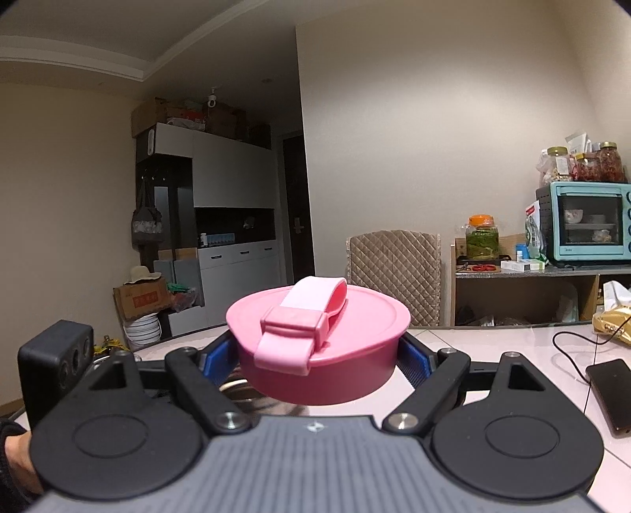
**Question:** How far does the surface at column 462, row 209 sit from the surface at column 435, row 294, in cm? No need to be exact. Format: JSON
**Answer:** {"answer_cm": 41}

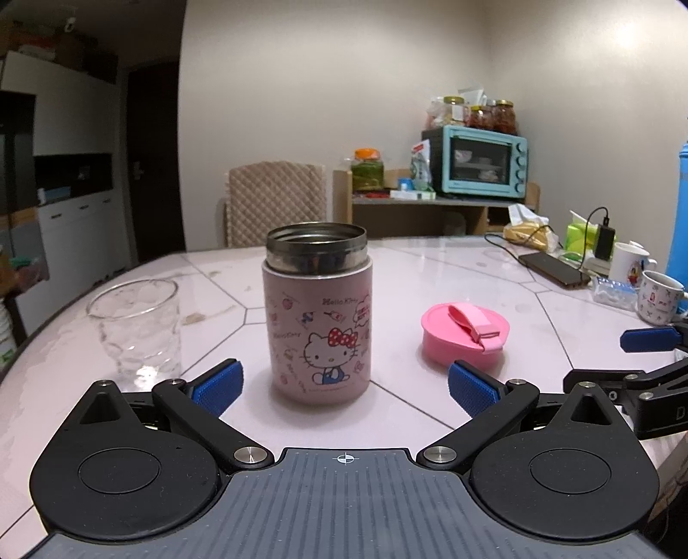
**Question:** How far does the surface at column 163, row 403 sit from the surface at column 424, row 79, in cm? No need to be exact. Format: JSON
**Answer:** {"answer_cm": 169}

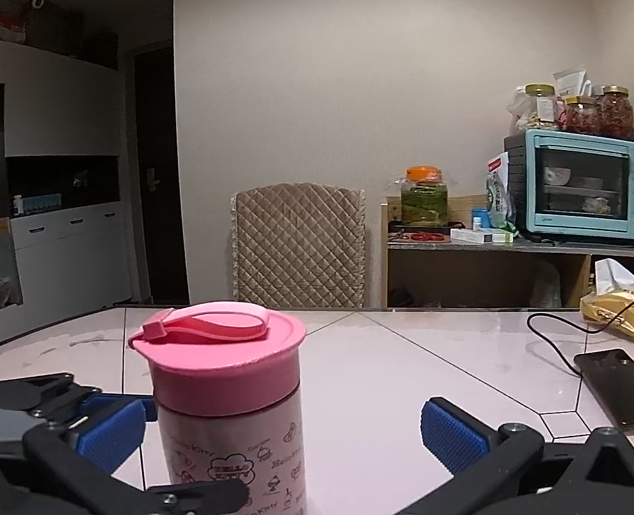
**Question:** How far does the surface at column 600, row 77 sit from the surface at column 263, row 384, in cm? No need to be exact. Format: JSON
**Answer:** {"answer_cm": 164}

